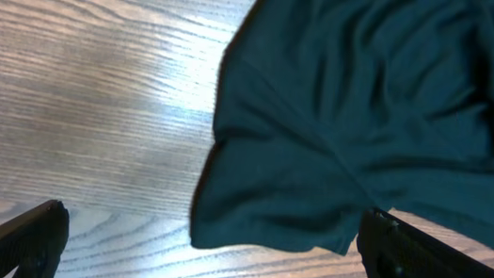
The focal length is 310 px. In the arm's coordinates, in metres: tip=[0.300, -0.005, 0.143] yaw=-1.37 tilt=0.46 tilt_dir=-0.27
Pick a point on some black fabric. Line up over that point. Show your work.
Black fabric: pixel (366, 110)
Spot straight below the gripper: (172, 142)
Gap right in the image ≈ 0.172 m
Gap up in the image ≈ 0.025 m
Image right, in the arm's axes = (cos(yaw), sin(yaw)) = (cos(-1.37), sin(-1.37)) = (0.199, -0.980)
Image up, in the arm's axes = (-sin(yaw), cos(yaw)) = (0.980, 0.199)
Move = gap right × image right + gap up × image up = 0.172 × (0.199, -0.980) + 0.025 × (0.980, 0.199) = (0.059, -0.164) m
New position = tip + move = (0.300, -0.005) + (0.059, -0.164) = (0.359, -0.169) m
Distance to move = √(0.059² + (-0.164)²) = 0.174 m
Lined up already (within 0.02 m)? 0.174 ≥ 0.02, so no
